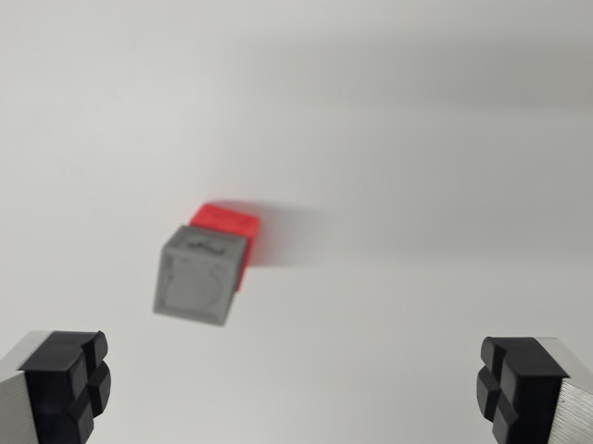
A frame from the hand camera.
In terms of depth, which comes first from the camera: the surface at <282, 208> or the grey cube? Answer: grey cube
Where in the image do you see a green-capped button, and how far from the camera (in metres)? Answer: no green-capped button in this image
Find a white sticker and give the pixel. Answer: white sticker not found
Give the pixel coordinates of the matte white worktop. Answer: <417, 139>
Please tell me the depth of the surface at <1, 276> as seen from the camera. Measure in metres. Answer: 0.46
please estimate depth for the red cube
Measure in metres. Answer: 0.42
Say the depth of the surface at <173, 388>. Measure in metres. Answer: 0.50
